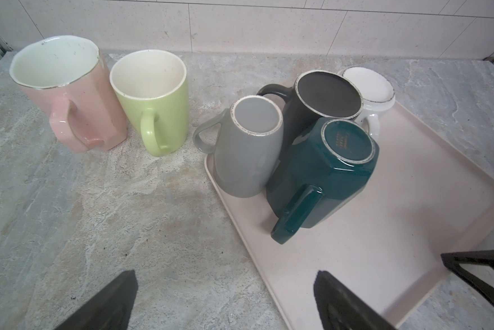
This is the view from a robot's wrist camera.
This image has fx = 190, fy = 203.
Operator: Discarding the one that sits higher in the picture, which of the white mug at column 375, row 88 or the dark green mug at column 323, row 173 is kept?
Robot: the dark green mug
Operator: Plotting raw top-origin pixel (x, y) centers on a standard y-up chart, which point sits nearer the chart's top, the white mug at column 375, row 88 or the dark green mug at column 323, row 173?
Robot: the dark green mug
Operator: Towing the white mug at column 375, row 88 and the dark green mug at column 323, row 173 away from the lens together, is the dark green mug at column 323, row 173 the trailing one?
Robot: yes
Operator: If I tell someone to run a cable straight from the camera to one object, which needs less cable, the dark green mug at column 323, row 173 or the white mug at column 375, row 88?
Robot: the dark green mug
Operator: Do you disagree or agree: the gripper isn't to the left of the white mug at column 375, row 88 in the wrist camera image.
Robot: disagree
